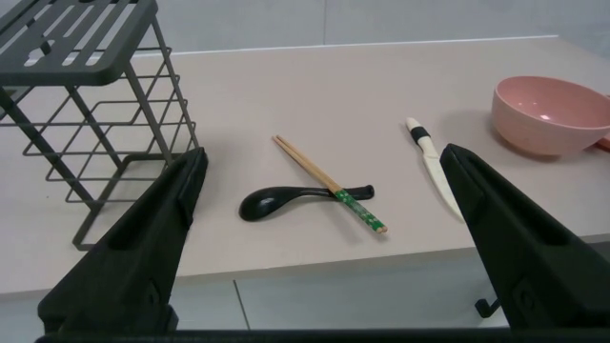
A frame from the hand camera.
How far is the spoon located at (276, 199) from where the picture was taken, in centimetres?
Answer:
35.9 centimetres
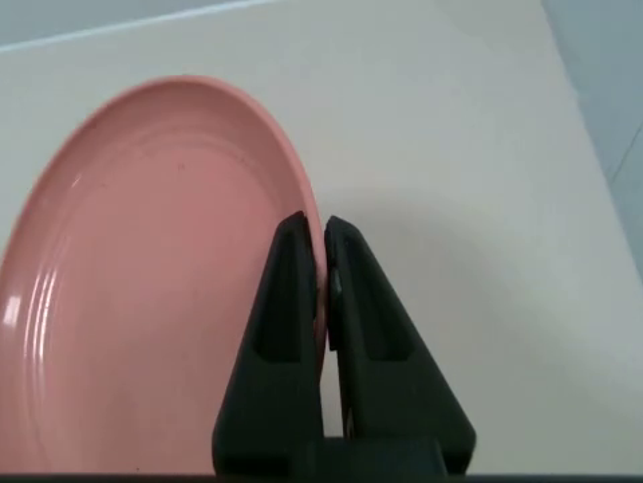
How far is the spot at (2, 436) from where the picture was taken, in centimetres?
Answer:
15.6 centimetres
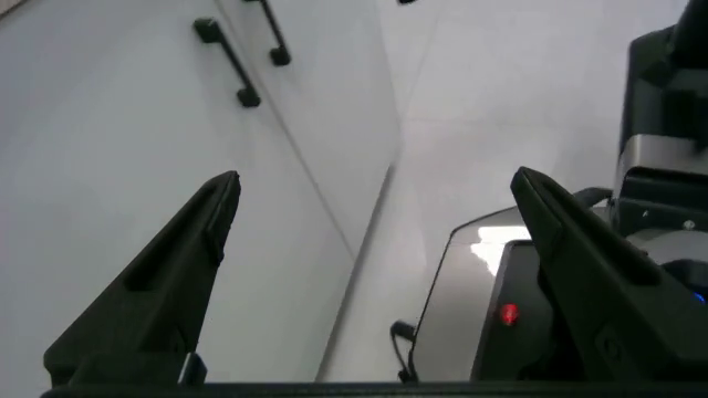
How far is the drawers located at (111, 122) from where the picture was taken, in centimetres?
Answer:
28.5 centimetres
